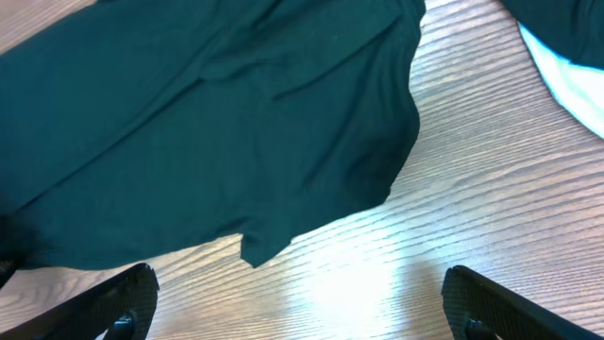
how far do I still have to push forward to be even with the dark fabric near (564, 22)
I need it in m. 0.198 m.
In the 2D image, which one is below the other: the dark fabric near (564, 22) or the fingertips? The fingertips.
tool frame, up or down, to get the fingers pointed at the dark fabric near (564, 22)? Up.
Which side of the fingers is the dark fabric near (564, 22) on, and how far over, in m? Right by 0.210 m.
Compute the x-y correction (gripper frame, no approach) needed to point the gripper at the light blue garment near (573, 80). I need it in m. Right by 0.227 m, up by 0.033 m.
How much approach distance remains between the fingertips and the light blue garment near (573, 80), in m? 0.190 m.
